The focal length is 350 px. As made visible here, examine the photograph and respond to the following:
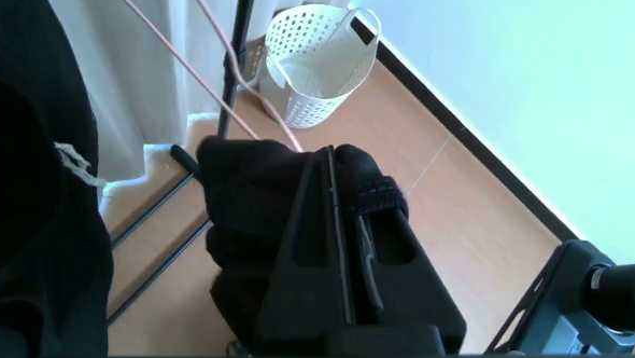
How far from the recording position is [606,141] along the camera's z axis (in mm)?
1309

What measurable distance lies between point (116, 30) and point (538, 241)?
185.5cm

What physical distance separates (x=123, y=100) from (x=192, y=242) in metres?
0.524

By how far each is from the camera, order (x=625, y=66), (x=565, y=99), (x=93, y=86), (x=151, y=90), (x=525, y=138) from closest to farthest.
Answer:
(x=93, y=86) → (x=151, y=90) → (x=625, y=66) → (x=565, y=99) → (x=525, y=138)

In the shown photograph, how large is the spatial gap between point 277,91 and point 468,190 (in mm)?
1011

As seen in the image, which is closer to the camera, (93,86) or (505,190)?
(93,86)

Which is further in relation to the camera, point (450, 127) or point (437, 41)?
point (450, 127)

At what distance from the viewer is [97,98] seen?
26.23 inches

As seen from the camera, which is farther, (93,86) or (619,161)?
(619,161)

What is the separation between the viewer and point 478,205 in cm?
163.3

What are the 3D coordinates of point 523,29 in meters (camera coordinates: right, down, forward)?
(0.715, -0.519, 1.223)

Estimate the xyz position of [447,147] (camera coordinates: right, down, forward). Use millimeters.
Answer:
(610, -152, 1678)

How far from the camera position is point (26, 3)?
0.330m

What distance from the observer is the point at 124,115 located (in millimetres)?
889

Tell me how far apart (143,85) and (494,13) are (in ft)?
3.875

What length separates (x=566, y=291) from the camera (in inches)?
19.31

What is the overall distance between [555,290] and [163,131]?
108.1cm

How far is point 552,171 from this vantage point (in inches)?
60.60

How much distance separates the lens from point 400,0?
1430mm

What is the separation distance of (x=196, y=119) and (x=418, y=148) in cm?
96.8

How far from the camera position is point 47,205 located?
0.282 metres

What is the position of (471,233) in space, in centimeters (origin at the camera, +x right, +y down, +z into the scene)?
(68.1, 24.0, 157.5)

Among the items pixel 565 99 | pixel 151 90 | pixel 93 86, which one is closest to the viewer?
pixel 93 86
